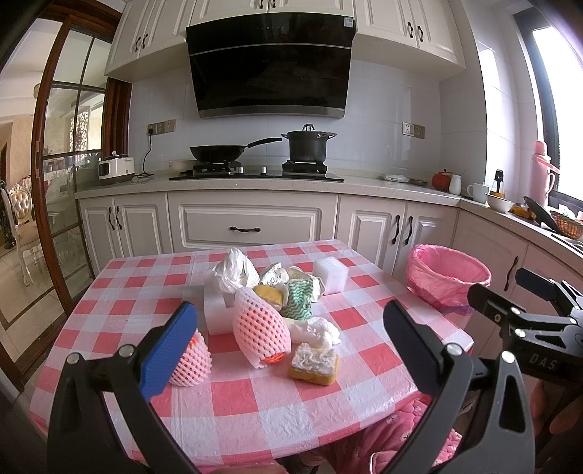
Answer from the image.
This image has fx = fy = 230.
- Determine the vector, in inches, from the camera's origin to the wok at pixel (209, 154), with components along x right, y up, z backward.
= -15.6, 16.6, -39.2
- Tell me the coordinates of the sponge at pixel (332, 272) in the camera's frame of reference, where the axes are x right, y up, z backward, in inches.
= 3.4, -2.6, -17.8
